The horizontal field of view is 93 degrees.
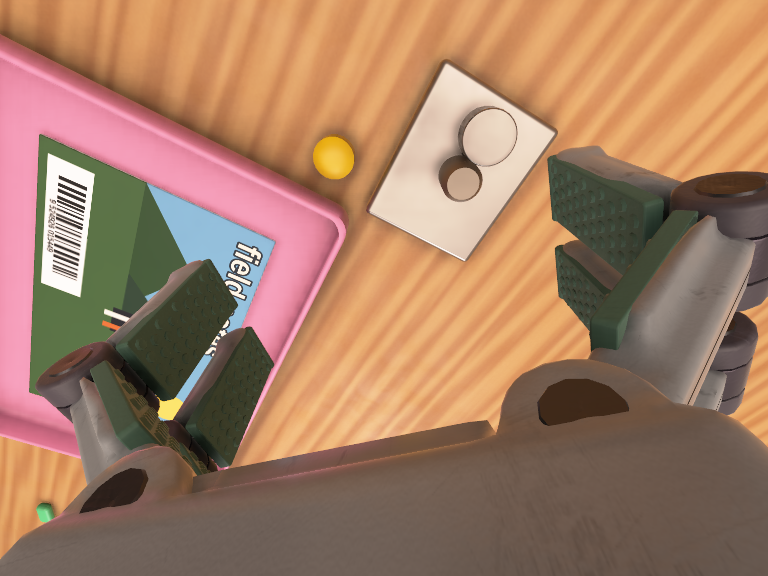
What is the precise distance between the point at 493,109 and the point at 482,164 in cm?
3.2

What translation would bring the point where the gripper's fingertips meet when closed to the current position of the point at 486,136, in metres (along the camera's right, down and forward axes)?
(0.061, -0.089, 0.097)

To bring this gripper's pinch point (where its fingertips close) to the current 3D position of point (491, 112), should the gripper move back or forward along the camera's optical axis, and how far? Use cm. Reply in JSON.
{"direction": "forward", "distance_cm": 9.0}

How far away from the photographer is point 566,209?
0.105 meters

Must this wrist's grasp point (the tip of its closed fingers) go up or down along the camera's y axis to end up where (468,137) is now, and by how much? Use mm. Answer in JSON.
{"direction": "up", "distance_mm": 89}

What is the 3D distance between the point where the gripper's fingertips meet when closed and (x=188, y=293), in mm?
64

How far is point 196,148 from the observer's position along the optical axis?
0.232 meters

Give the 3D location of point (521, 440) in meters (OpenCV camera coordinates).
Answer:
(0.013, 0.014, 0.035)

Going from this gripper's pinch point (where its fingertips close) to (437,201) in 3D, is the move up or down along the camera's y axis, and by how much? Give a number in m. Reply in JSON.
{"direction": "up", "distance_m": 0.058}

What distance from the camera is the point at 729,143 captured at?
25.4 cm

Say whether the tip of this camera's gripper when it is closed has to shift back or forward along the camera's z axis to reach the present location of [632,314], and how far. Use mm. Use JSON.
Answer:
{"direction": "back", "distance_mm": 81}

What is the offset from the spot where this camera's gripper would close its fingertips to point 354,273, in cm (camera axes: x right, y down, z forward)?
(-2.7, -0.8, 18.1)

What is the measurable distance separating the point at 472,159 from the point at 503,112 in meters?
0.031

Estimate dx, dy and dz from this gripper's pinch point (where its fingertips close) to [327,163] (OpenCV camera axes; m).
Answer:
(-0.039, -0.079, 0.116)

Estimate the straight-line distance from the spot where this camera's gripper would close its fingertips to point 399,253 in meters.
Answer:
0.173

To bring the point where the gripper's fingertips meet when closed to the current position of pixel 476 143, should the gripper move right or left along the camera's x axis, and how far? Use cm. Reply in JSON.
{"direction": "right", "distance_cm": 5.6}

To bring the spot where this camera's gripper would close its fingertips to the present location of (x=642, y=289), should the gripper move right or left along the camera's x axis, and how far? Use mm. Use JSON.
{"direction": "right", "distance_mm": 34}

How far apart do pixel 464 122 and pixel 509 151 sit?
0.034 metres

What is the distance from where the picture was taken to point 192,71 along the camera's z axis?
0.777 ft

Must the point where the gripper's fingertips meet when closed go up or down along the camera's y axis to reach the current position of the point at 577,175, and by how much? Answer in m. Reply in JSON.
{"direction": "up", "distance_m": 0.024}
